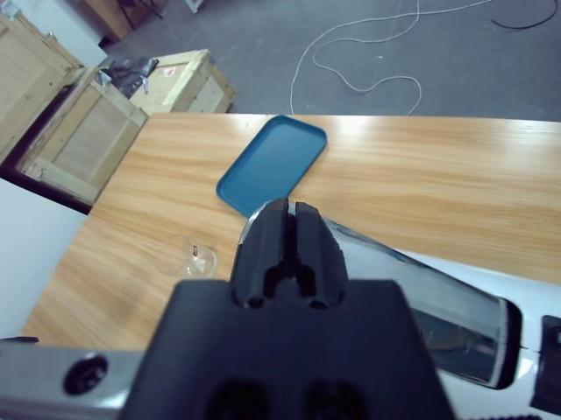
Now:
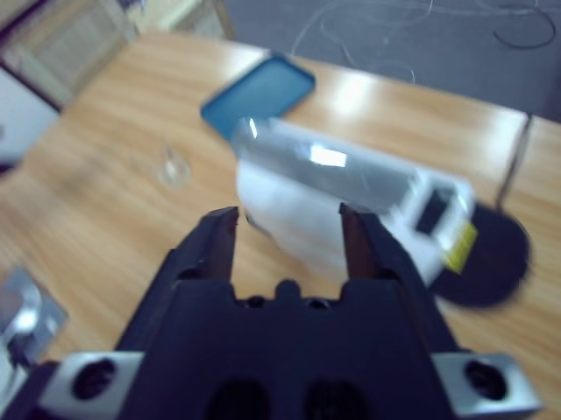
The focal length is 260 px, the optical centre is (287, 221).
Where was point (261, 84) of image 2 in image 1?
[271, 149]
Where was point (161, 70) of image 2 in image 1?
[172, 154]
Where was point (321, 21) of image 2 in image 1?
[312, 55]
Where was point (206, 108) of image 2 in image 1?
[221, 186]
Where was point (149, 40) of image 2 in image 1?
[156, 126]
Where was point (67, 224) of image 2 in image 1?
[106, 333]
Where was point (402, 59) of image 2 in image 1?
[403, 71]
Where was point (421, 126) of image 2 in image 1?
[459, 162]
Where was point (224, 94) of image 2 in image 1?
[236, 167]
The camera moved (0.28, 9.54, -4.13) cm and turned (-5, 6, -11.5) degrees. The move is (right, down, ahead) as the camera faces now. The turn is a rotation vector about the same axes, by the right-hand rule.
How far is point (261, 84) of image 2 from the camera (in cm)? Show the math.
Match in image 1: (271, 149)
Lens distortion: small
Corrected for the turn = (271, 149) rotated by (5, -6, 11.5) degrees = (260, 119)
Parallax in y = 119 - 84 = 35 px
Pixels from centre = 119 - 221 = -102 px
Depth = (focal length * move down - pixels from centre * move ahead) / parallax = (260 * 9.54 - (-102) * (-4.13)) / 35 = (2480.4 - 421.26) / 35 = 2059.14 / 35 = 58.8 cm
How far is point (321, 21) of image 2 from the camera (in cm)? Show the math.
Match in image 1: (312, 55)
Lens distortion: small
Corrected for the turn = (312, 55) rotated by (5, -6, 11.5) degrees = (322, 30)
Parallax in y = 30 - 21 = 9 px, too small to triangulate
Estimated depth: about 178.8 cm
